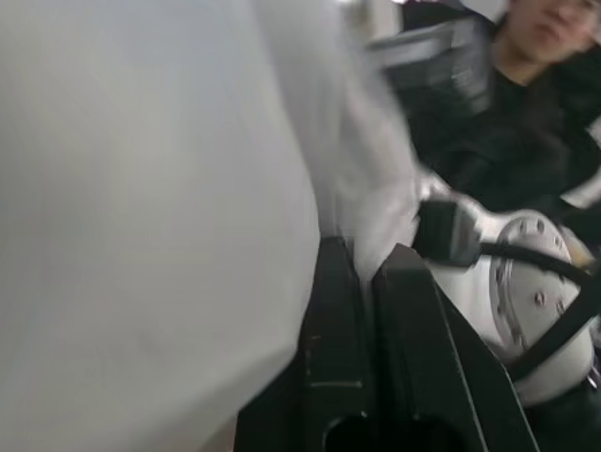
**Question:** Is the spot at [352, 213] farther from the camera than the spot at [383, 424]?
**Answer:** Yes

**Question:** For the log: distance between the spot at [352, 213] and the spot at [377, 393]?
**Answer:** 3.2 cm

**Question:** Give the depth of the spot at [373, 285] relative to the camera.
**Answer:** 7.4 cm

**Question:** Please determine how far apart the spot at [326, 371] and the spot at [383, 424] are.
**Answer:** 1.0 cm

